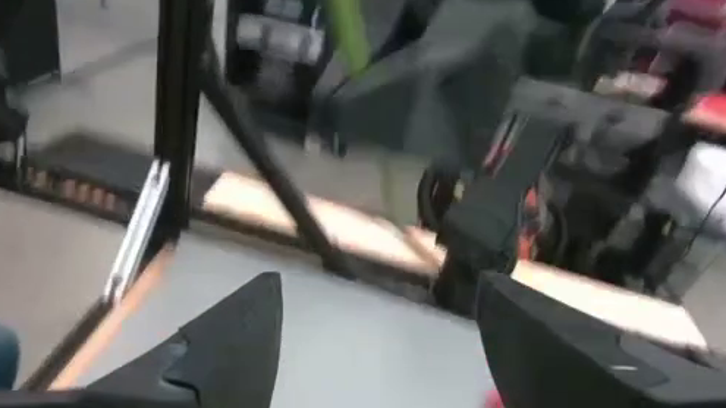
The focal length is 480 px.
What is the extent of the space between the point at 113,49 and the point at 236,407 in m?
3.67

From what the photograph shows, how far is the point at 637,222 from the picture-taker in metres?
2.04

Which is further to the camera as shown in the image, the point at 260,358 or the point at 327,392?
the point at 327,392

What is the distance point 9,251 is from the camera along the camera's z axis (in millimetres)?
1481

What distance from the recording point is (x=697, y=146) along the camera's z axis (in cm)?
280.9

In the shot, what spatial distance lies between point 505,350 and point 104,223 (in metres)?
0.57

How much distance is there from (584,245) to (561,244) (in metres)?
0.11

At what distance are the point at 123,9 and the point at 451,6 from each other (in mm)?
4449

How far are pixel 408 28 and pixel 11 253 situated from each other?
177.1 cm

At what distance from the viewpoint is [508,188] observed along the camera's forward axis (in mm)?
513

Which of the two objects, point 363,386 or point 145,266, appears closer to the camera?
point 363,386

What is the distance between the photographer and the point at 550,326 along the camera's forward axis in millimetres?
80

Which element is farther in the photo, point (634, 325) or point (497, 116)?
point (634, 325)

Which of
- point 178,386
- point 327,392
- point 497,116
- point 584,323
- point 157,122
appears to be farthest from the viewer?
point 157,122

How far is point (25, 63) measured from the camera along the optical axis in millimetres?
2377

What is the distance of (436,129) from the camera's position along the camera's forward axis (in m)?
0.15

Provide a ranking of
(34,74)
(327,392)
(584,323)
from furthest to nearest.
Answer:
(34,74) > (327,392) > (584,323)

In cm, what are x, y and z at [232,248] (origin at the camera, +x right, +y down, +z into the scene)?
(-15.8, 5.4, 56.4)

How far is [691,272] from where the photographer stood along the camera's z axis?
6.961 ft

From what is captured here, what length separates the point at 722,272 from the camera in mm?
2855

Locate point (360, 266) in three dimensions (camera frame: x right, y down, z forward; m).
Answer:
(-0.005, 0.077, 0.588)

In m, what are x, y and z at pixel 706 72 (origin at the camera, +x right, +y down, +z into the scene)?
(0.119, -0.046, 0.171)

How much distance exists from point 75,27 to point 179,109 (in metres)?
3.55
